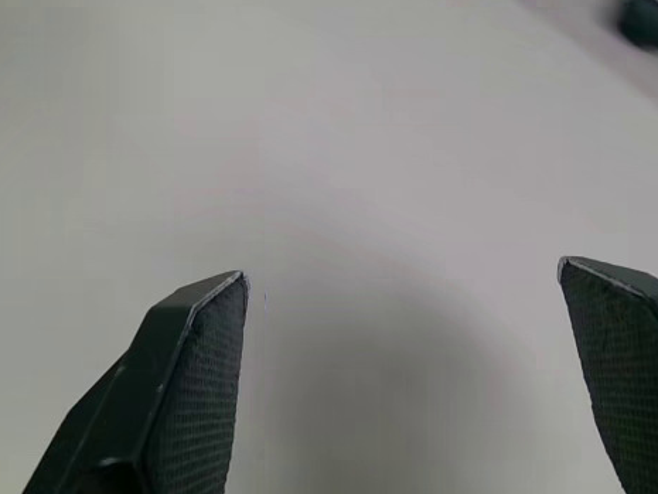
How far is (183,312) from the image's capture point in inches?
2.94

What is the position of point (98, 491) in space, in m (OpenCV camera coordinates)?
(-0.024, 0.025, 0.058)

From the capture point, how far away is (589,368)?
90 mm

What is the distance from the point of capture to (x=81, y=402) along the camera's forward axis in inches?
2.53

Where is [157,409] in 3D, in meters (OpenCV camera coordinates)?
(-0.019, 0.018, 0.062)

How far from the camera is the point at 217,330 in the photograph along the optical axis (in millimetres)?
82

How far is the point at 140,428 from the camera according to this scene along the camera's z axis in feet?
0.196

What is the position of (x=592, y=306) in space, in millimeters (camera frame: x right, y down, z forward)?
(42, 10, 88)

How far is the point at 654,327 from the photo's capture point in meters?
0.069

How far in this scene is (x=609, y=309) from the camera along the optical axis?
8.1 centimetres

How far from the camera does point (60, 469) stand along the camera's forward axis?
0.191 ft

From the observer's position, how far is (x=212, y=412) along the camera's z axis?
0.257 ft
